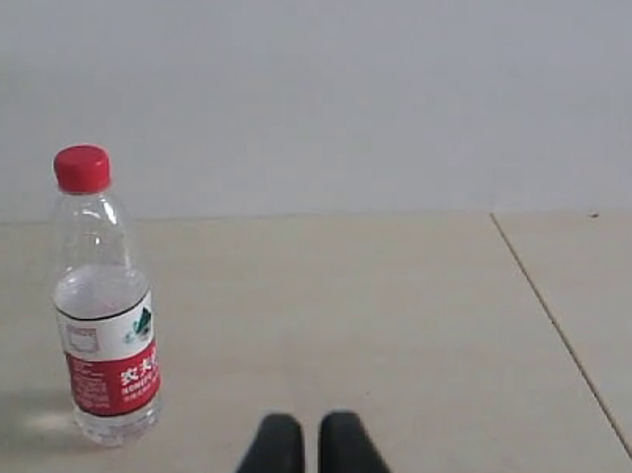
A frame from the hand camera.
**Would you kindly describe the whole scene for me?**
A clear bottle with a red cap and a red and white label stands on the left side of a pale, light-coloured surface, with a plain greyish wall behind it. A dark line or seam runs across the surface on the right. Two dark gripper fingertips show at the bottom edge of the view.

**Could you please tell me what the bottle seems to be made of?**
Clear plastic.

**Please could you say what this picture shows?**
The picture shows a red-capped bottle of clear liquid standing on a pale tabletop in front of a plain wall, with the dark tips of a gripper at the bottom.

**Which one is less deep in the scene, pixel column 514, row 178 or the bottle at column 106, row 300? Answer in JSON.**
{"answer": "bottle at column 106, row 300"}

